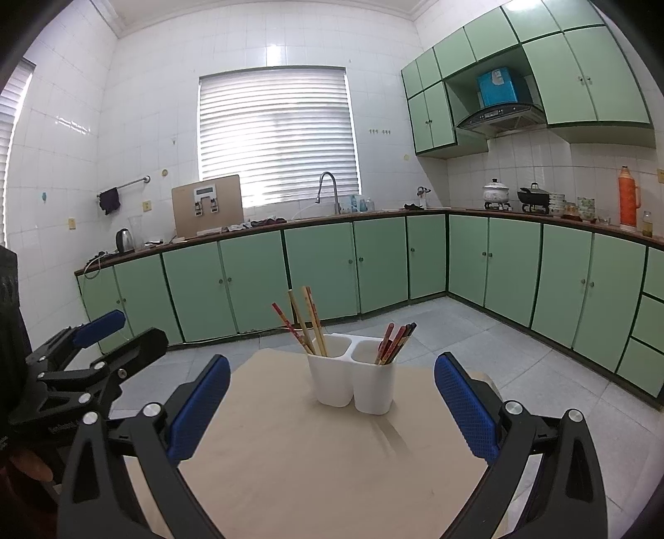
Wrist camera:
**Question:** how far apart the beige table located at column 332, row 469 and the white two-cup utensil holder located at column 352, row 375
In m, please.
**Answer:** 0.16 m

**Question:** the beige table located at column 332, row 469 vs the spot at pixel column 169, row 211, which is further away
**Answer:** the spot at pixel column 169, row 211

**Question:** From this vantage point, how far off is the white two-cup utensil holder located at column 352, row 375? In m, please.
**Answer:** 0.40 m

